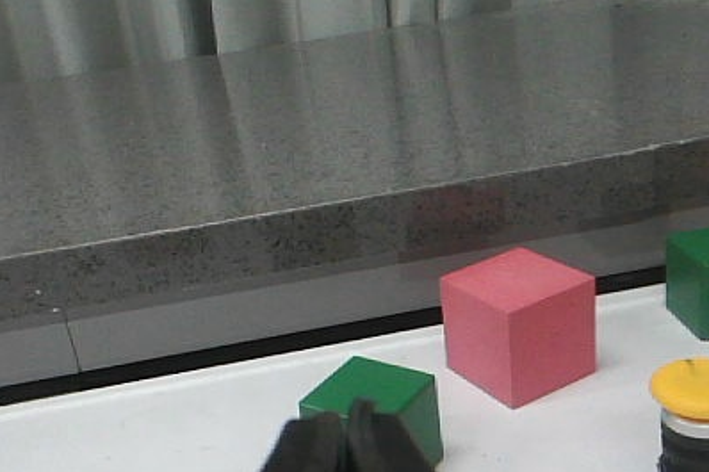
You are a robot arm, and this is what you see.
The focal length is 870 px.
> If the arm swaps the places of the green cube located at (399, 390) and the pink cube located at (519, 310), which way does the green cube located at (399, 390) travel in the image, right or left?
right
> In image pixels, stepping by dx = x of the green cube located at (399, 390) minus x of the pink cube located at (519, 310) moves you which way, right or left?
left
